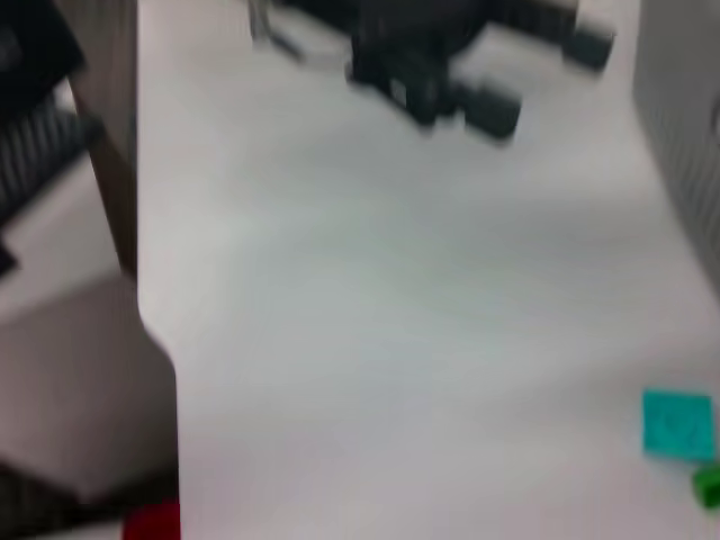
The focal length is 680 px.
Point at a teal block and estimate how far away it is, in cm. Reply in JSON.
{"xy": [677, 423], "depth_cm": 33.5}
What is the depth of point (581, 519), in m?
0.329
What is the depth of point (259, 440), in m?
0.385
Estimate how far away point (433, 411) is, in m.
0.373
